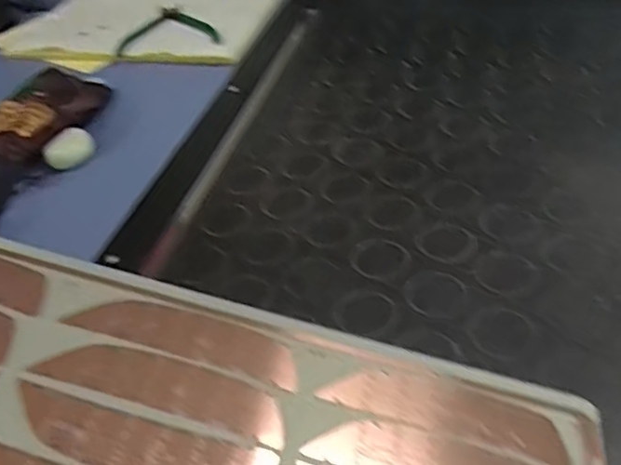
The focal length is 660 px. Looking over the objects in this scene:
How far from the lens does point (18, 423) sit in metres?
0.312

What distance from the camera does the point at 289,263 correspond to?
1.616ft

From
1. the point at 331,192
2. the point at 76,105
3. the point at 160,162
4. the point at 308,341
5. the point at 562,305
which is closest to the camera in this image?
the point at 308,341

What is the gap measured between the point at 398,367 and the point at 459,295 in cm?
10.1

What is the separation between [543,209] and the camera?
51.3cm

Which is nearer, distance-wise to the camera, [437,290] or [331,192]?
[437,290]

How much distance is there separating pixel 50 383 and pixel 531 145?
435 mm

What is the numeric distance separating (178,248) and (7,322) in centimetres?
17.1

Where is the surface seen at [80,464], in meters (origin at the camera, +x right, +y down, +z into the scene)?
(-0.107, 0.108, 0.305)

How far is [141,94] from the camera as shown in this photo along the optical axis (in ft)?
2.319

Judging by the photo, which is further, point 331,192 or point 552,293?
point 331,192

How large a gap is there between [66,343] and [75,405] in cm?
4.1

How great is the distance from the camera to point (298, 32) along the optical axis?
2.652 feet

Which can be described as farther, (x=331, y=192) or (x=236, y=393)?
(x=331, y=192)

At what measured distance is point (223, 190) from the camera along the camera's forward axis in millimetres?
568

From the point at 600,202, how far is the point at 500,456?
25.2 centimetres

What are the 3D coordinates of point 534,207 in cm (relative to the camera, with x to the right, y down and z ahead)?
(17.2, -1.9, 51.5)

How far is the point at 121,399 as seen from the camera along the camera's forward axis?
0.332m

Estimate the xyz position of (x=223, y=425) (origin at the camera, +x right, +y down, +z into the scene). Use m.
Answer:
(-0.043, 0.097, 0.331)

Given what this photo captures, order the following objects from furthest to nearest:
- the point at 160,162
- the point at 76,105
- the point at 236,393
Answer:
the point at 76,105 → the point at 160,162 → the point at 236,393

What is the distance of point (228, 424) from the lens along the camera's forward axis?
0.331 metres

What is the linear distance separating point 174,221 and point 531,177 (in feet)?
0.961

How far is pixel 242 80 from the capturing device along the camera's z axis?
28.54 inches
